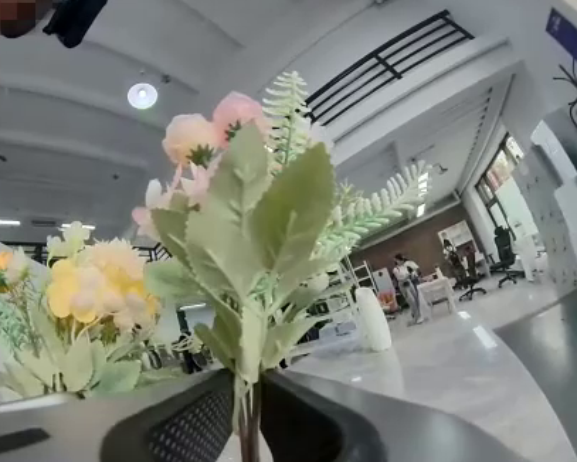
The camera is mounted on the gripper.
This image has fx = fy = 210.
The 3D distance between the spot at column 125, row 228 and the spot at column 88, row 98 comes to 4.5 m.
The spot at column 129, row 175 sits deeper in the scene than the spot at column 88, row 98, by 2.0 m.
From the camera's viewpoint, the farther of the spot at column 245, row 68 and the spot at column 390, row 111 is the spot at column 245, row 68.
Checking the spot at column 125, row 228 against the spot at column 433, row 312, the farther from the camera turns out to be the spot at column 125, row 228.
The range from the camera to the spot at column 159, row 71 is 3.4 m.
The real-world distance between the spot at column 129, row 175 and the spot at column 433, row 312 is approximately 7.7 m.
Between the spot at column 159, row 71 and the spot at column 390, row 111, the distance is 4.2 m.
